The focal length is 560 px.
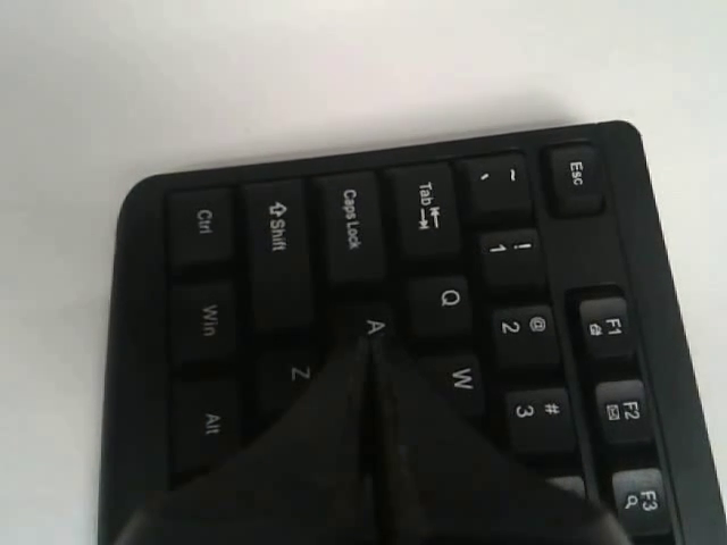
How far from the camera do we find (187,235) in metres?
0.143

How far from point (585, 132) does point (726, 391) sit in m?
0.078

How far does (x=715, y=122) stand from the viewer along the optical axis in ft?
0.540

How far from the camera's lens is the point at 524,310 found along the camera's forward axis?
0.134 m

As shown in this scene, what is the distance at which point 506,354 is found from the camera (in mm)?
132

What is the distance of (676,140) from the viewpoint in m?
0.164

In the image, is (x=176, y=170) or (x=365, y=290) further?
(x=176, y=170)

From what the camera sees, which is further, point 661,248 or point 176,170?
point 176,170

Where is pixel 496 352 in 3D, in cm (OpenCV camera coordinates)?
(3.2, 2.4, 13.2)

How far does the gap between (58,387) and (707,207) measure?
0.185m

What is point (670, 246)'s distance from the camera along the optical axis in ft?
0.516

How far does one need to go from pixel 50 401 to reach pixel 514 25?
170mm

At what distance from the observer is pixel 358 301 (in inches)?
5.38

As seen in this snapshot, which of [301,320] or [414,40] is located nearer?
[301,320]

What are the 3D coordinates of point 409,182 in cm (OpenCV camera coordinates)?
(1.2, -1.7, 14.3)

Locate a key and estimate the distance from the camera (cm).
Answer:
(375, 324), 13.5 cm

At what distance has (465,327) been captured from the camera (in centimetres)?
13.4

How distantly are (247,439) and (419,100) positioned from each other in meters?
0.105
